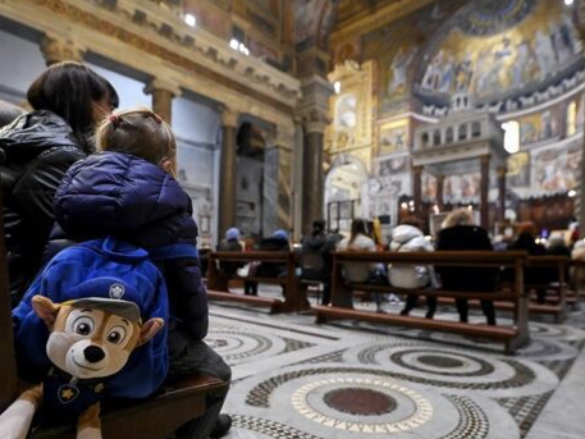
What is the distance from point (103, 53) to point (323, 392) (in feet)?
33.0

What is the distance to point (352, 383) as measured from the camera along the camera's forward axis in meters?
2.43

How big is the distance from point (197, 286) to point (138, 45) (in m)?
10.9

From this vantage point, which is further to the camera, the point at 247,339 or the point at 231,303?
the point at 231,303

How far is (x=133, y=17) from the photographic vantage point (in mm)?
10325

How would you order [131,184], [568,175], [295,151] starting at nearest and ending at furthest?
[131,184]
[295,151]
[568,175]

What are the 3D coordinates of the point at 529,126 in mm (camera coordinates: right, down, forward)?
(12843, -5017, 21101)

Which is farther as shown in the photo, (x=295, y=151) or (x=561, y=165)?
(x=561, y=165)

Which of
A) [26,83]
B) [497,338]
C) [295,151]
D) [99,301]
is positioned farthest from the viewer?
[295,151]

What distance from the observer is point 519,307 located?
3.36 m

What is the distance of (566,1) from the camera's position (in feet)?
59.4

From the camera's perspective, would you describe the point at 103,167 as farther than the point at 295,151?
No

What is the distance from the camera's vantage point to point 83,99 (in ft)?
5.54

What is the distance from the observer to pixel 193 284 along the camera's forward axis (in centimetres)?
120

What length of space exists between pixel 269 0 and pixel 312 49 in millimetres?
2135

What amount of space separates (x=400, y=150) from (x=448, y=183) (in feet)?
11.8

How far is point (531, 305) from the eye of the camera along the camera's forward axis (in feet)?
17.1

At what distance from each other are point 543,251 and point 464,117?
47.7ft

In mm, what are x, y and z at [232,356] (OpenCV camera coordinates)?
(-464, 1080, 3093)

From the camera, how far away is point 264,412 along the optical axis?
2.01 metres

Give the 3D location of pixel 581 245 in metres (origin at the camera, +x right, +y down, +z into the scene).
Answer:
(5.36, 0.48, 7.03)

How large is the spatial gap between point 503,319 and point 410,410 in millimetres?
3965

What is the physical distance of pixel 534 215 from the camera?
19.9 meters
